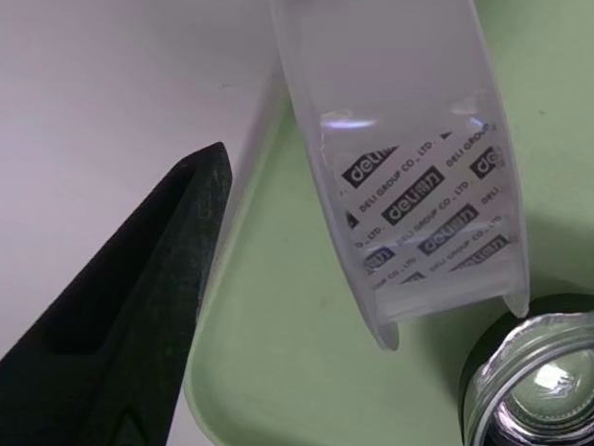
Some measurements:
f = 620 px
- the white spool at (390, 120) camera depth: 11 cm.
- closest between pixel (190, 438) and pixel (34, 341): Pixel (34, 341).
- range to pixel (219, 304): 23 cm.
